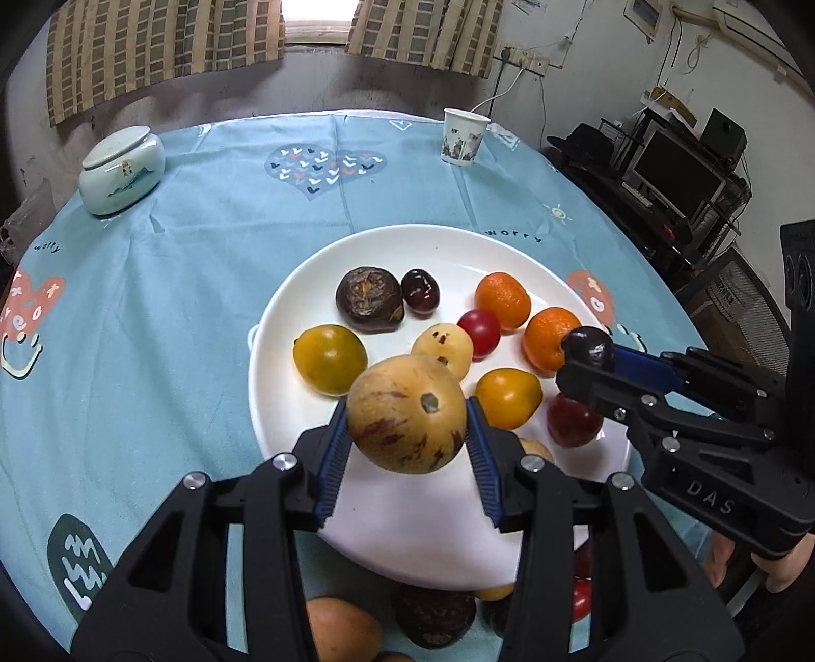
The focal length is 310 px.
[request] Suppose the lens is sharp at the distance of the dark brown fruit at (369, 293). Is the paper cup blurry from being in front of the focus or behind the focus?
[reply] behind the focus
[request] Does the paper cup fail to be nearer the camera than the dark brown fruit at (369, 293)?
[reply] yes
[request] Which has less clearance from the photo's bottom edge, the paper cup or the dark brown fruit at (369, 293)?
[reply] the dark brown fruit
